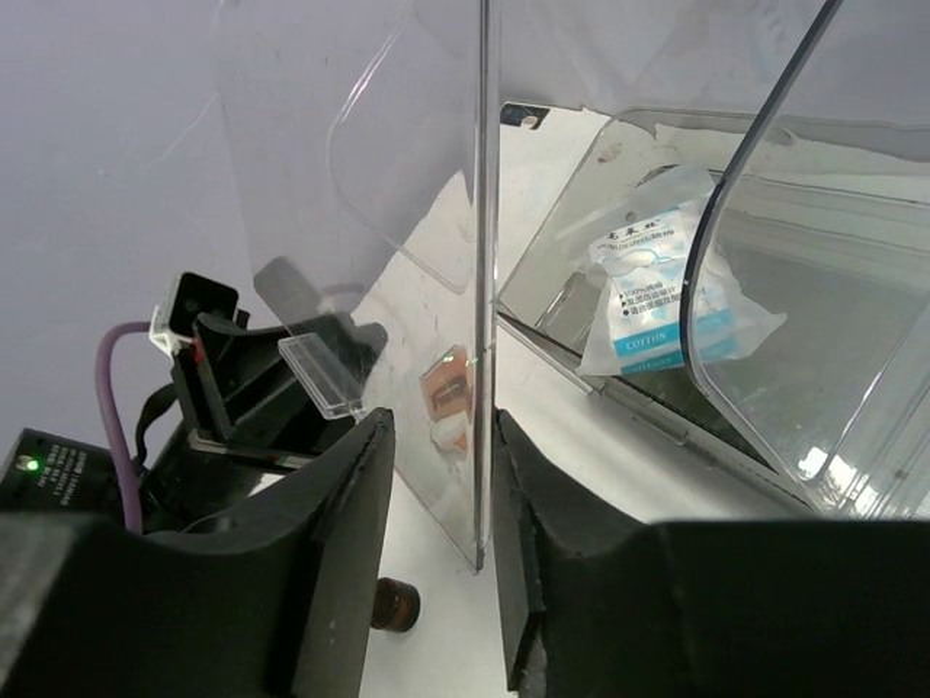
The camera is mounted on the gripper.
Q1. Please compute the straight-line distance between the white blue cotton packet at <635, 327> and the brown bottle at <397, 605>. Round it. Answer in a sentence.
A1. The brown bottle at <397, 605> lies at a distance from the white blue cotton packet at <635, 327> of about 14 in.

